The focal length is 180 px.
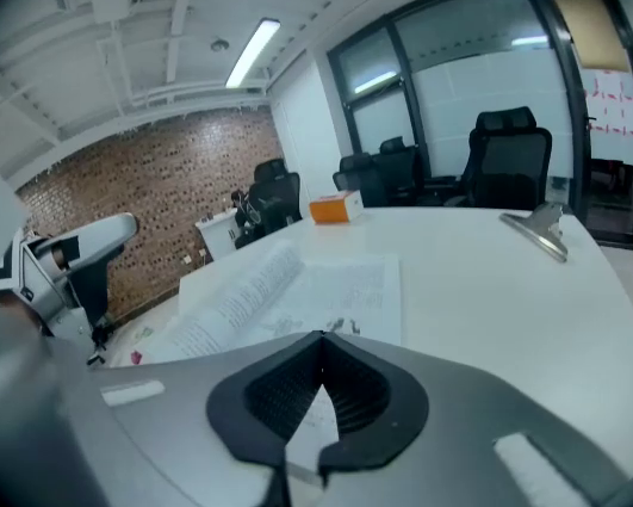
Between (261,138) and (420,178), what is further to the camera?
(261,138)

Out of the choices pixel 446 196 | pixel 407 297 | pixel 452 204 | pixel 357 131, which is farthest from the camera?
pixel 357 131

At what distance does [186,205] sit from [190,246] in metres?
0.581

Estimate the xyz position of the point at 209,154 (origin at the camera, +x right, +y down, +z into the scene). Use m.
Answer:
(-1.613, -1.444, 2.232)

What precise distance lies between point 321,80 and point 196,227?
261.5 centimetres

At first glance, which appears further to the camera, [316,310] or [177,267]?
[177,267]

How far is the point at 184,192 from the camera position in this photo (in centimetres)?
212.9

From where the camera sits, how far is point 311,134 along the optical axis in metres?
2.264

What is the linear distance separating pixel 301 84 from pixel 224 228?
90.46 inches

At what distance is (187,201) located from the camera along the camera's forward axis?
2.187 meters

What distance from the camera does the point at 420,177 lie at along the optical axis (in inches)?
68.30

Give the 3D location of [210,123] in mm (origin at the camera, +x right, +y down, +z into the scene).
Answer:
(-1641, -1941, 2120)

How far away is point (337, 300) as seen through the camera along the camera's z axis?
21.8 cm

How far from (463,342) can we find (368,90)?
8.450ft

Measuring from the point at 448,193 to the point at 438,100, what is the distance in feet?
3.648

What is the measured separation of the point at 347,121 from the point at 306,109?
611 millimetres

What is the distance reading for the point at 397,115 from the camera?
1600 millimetres

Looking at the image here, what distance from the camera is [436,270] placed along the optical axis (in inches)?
8.24

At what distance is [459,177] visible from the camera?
4.874 feet

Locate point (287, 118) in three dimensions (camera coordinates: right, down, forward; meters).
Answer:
(-0.482, -2.154, 2.432)

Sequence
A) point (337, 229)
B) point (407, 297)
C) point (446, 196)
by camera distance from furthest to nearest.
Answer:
1. point (446, 196)
2. point (337, 229)
3. point (407, 297)

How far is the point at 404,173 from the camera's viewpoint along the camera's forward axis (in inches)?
66.48

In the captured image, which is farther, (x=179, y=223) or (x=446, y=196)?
(x=179, y=223)
